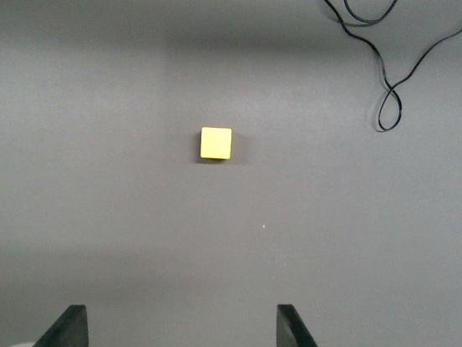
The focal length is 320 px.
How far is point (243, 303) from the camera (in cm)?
63.9
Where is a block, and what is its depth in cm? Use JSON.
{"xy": [216, 143], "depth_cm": 54.7}
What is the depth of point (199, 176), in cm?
60.6
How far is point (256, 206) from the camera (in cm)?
61.0
